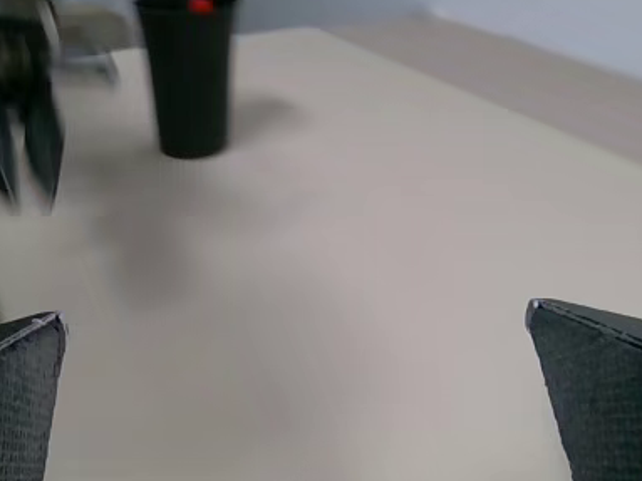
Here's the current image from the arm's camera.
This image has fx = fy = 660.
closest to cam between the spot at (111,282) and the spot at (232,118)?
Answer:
spot at (111,282)
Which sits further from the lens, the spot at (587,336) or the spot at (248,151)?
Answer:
spot at (248,151)
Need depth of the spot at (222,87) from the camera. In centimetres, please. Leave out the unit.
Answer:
52.0
